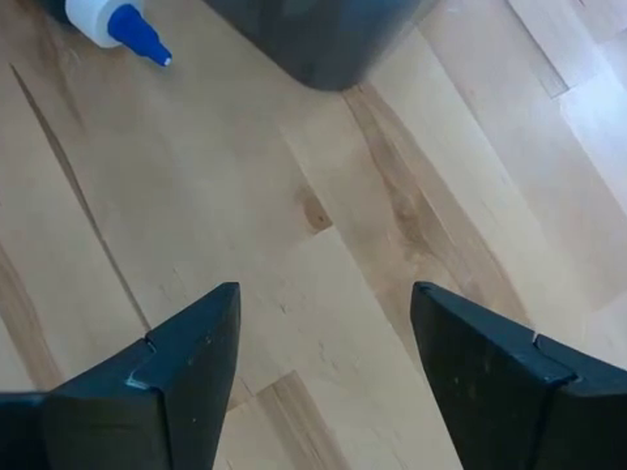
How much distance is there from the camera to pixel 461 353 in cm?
8.7

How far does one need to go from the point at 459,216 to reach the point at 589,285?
7.0 centimetres

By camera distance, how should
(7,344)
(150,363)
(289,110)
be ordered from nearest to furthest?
(150,363), (7,344), (289,110)

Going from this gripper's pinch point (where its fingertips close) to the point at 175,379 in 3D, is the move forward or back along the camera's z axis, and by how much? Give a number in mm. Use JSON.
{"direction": "back", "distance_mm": 50}

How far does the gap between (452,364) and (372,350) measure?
3.43 inches

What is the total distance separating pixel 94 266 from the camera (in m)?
0.161

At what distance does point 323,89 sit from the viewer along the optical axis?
19.3 centimetres

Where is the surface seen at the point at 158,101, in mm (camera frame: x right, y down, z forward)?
(-66, -57, 179)

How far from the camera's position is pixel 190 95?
18.1 cm

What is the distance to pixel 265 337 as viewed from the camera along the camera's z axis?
168mm

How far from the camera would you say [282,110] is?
0.618 feet

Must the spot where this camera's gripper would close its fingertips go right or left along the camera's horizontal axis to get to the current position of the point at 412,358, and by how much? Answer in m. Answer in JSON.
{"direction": "right", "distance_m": 0.035}

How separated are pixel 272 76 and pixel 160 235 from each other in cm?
8.6

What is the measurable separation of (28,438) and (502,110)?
224mm

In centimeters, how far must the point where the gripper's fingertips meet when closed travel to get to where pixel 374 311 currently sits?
7.3

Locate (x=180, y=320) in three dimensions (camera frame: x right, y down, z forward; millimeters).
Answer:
(-25, 16, 80)

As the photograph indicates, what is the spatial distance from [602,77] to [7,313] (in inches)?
11.65

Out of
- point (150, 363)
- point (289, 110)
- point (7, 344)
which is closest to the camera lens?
point (150, 363)

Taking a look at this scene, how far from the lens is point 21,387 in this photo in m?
0.149

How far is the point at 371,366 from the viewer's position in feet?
0.571

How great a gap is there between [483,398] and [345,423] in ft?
0.328

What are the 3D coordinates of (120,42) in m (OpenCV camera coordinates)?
(-0.076, -0.076, 0.164)

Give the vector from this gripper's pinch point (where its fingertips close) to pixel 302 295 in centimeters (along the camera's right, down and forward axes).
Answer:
(-1.1, 0.6, 6.5)

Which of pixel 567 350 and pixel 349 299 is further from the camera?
pixel 349 299

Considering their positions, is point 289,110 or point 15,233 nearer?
point 15,233

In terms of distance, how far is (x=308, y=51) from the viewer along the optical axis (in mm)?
171
